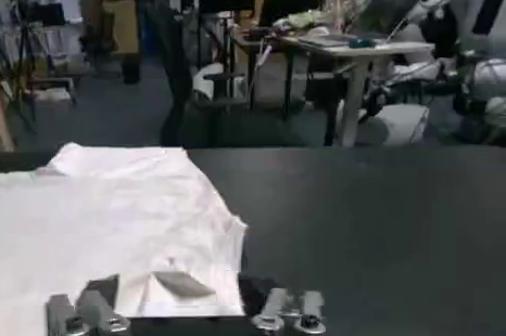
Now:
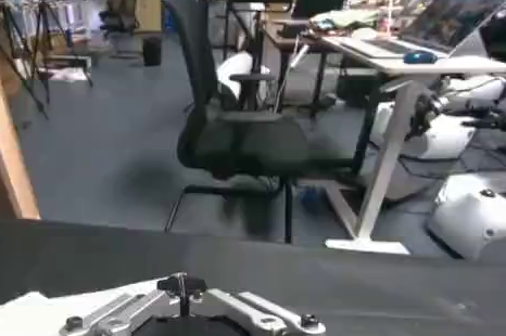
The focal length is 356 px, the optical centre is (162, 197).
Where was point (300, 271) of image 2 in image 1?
[249, 157]
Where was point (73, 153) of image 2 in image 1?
hidden
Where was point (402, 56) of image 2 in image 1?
[348, 43]
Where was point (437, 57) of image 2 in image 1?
[377, 43]
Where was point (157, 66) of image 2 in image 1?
[137, 84]
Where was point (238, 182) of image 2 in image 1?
hidden
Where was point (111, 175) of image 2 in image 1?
hidden
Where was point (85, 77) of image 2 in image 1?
[68, 96]
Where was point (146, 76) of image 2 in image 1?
[126, 92]
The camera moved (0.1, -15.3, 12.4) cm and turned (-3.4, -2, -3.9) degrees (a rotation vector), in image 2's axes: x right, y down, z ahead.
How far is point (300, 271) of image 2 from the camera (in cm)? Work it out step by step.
In image 1: (249, 157)
Lens distortion: small
Without the rotation = (249, 157) rotated by (3.4, 2, 3.9) degrees = (266, 142)
Shift in y = 142 − 271 = -129 px
Pixels from centre = 142 − 197 = -55 px
Depth = (focal length × move down − pixels from centre × move ahead) / shift = (356 × (-15.3) − (-55) × 12.4) / (-129) = (-5446.8 − (-682)) / (-129) = -4764.8 / (-129) = 36.9 cm
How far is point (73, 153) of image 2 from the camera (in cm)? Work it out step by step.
In image 1: hidden, so can't triangulate
Depth by eye ≈ 265.0 cm
